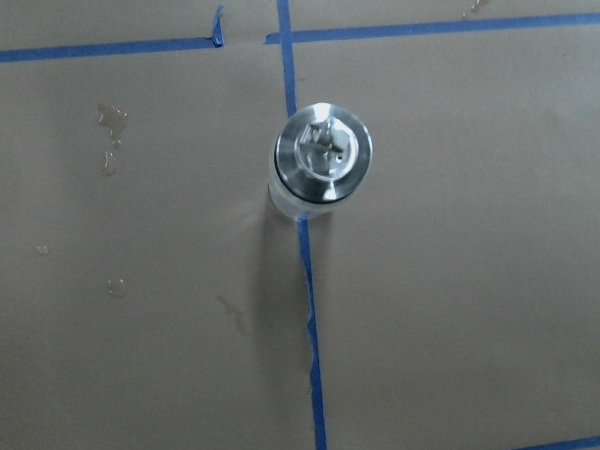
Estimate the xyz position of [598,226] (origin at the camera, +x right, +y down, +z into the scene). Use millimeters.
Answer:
(282, 1, 424)

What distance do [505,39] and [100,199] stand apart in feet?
1.283

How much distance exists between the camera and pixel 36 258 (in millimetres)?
386

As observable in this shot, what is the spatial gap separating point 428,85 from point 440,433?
0.316 meters

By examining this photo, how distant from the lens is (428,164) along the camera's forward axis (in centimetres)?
41.1

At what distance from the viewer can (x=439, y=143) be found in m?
0.412

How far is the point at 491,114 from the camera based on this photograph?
41.6cm

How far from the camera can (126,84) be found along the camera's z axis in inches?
15.40

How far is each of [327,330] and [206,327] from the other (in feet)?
0.347

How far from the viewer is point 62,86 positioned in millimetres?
387

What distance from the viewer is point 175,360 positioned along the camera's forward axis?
1.292ft

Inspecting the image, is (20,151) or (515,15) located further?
(515,15)

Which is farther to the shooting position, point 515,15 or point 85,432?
point 515,15

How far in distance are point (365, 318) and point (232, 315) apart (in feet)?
0.389

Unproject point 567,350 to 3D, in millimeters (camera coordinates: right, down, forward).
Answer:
(250, 117, 421)

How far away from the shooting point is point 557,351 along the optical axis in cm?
42.0

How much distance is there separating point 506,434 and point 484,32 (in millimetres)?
370

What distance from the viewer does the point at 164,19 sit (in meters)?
0.393

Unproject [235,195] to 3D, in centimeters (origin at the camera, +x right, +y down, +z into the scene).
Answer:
(-5.7, -2.6, 39.8)

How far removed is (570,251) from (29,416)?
500 millimetres
